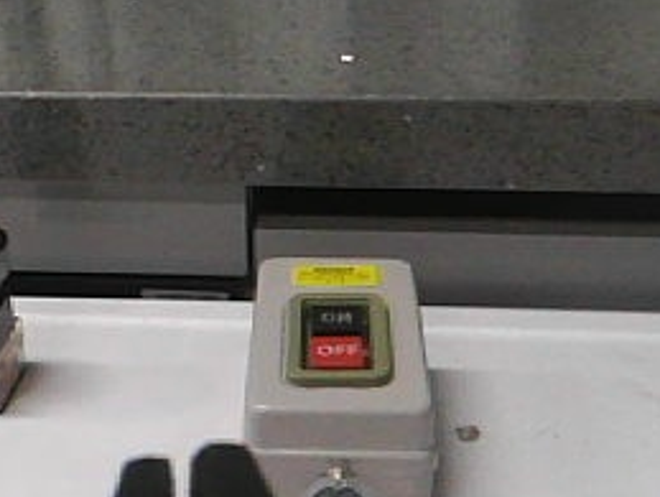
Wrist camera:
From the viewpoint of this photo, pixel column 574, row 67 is 0.528 meters away.
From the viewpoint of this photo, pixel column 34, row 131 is 0.497 meters away.
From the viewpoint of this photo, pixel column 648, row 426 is 0.465 meters away.
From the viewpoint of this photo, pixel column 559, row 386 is 0.487 meters away.
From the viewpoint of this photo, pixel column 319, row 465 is 0.386 meters away.
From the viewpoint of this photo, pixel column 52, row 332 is 0.513 meters away.
